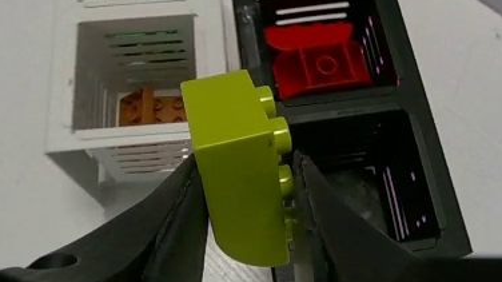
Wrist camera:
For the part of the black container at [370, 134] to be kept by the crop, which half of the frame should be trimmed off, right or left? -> Left.
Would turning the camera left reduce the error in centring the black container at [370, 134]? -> No.
